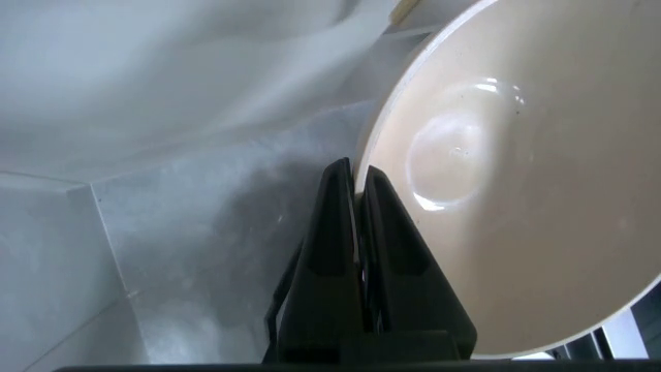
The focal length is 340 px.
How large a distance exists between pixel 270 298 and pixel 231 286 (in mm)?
87

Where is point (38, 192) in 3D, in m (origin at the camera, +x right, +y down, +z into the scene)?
(-0.421, 0.001, 0.480)

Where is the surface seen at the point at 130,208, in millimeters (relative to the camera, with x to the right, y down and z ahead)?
(-397, 33, 667)

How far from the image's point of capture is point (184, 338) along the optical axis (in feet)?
2.268

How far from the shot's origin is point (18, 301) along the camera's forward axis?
38.1 centimetres

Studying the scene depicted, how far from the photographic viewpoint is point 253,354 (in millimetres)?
726

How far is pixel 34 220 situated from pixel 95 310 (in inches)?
6.98

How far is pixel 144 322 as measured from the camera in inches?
26.43

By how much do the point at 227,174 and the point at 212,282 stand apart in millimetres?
233

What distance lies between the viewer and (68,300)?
1.554 ft

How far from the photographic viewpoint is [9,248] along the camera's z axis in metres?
0.392

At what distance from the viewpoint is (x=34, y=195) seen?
1.533ft

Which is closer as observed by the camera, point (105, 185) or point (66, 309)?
point (66, 309)

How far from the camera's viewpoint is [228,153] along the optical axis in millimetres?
726

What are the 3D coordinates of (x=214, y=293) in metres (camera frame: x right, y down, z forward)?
(-0.243, 0.217, 0.710)

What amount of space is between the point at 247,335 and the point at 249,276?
12.8 cm

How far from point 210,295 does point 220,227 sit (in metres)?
0.143

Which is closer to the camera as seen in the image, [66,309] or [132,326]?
[66,309]

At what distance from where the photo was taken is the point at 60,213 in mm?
517

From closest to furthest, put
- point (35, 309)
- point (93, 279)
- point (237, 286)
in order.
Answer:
point (35, 309)
point (93, 279)
point (237, 286)

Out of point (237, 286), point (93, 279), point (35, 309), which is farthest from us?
point (237, 286)

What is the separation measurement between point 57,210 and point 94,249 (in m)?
0.107

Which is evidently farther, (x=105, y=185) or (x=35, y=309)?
(x=105, y=185)
